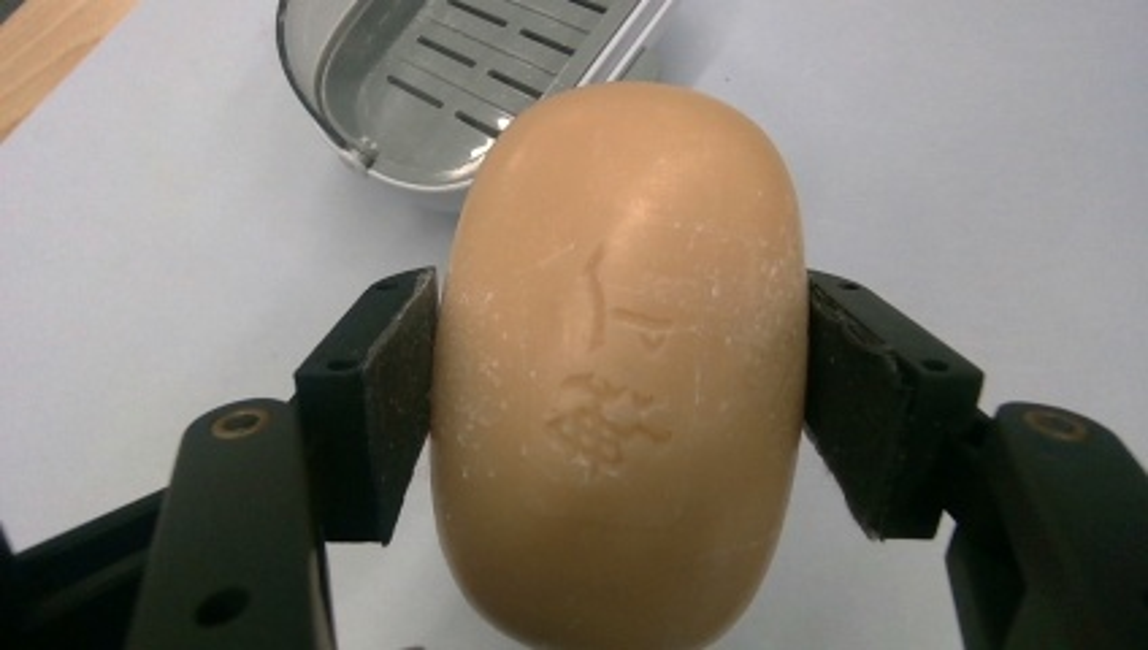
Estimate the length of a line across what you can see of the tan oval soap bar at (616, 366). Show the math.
True size ≈ 5.5 cm
Opposite edges: (438, 358), (803, 375)
Size in the image = sqrt((803 - 438)^2 + (375 - 358)^2) = 365 px
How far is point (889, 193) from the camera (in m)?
0.20
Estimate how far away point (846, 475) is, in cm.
8.6
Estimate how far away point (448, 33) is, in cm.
18.6
